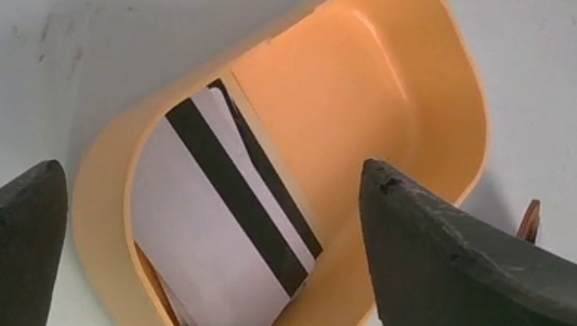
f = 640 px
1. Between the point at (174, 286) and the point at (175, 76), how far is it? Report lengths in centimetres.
Roughly 7.7 cm
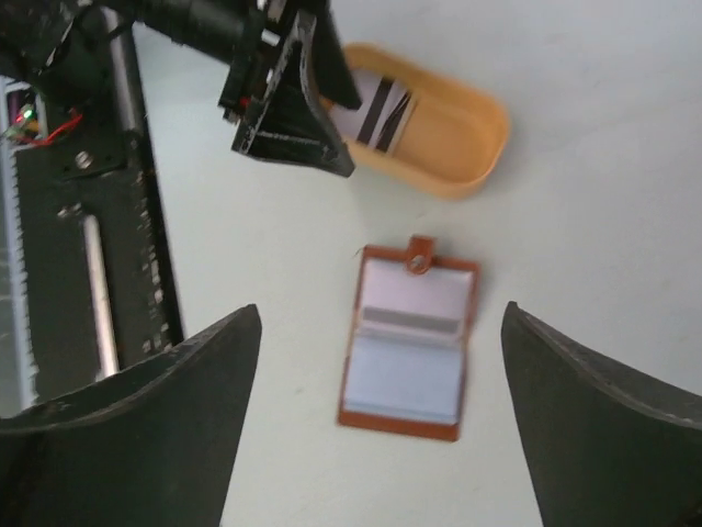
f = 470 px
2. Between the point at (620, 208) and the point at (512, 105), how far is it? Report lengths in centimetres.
Roughly 14.7 cm
